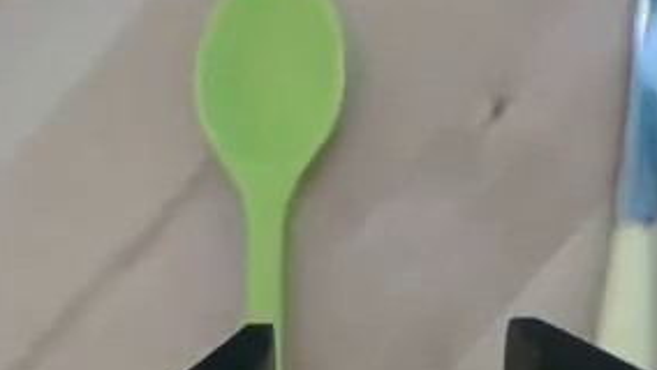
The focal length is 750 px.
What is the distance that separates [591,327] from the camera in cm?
20.3

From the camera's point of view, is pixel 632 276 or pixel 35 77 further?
pixel 35 77

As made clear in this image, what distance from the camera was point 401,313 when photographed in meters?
0.208

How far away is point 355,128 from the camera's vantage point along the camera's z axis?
0.221 m

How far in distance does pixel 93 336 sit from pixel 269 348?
0.133 m

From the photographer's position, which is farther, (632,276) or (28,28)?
(28,28)

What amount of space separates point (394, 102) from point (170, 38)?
0.072 meters

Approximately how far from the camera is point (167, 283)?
0.704 feet

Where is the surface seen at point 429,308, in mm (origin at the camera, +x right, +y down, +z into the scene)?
(28, 34, 207)

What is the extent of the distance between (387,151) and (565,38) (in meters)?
0.062

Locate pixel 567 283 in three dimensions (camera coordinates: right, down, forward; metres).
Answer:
(0.066, 0.027, 0.206)

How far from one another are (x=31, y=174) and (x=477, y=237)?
13.4 centimetres

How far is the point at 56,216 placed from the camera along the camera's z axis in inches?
8.73

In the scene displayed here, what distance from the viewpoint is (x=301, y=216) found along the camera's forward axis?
0.708 ft

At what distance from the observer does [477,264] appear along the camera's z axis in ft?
0.686

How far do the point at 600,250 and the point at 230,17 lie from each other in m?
0.124

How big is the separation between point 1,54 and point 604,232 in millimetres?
190

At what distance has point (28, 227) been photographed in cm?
22.2

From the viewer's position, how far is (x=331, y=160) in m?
0.219

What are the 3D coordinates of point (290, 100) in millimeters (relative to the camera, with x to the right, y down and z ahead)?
(-11, -24, 212)
